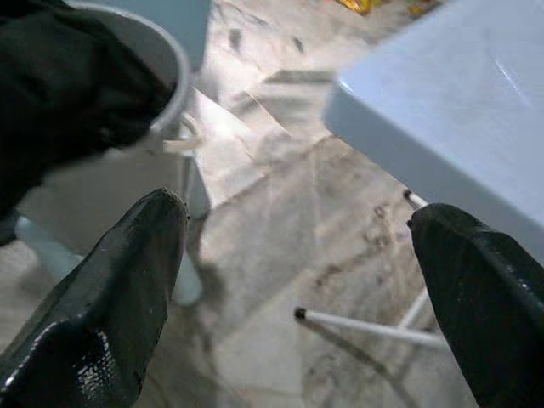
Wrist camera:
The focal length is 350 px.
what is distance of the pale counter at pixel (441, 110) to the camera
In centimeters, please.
25.9 cm.
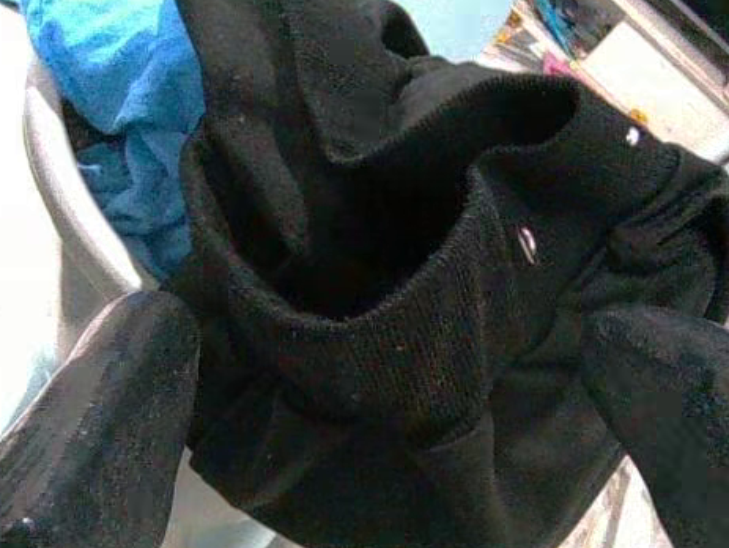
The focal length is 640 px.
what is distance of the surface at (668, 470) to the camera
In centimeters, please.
8.2 cm.
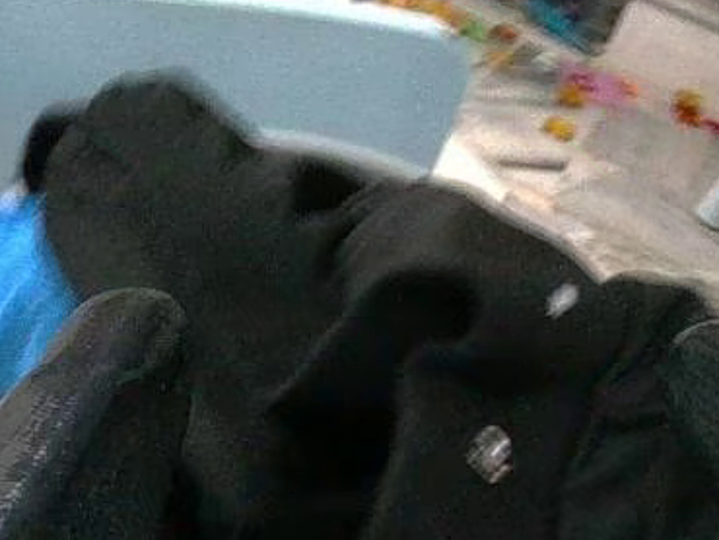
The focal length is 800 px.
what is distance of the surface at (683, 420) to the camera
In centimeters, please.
9.8 cm.
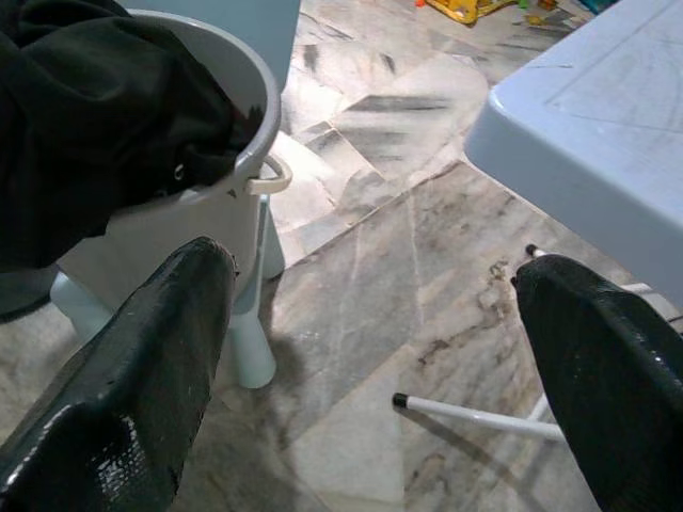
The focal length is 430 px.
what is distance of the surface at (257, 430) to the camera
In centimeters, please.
82.4 cm.
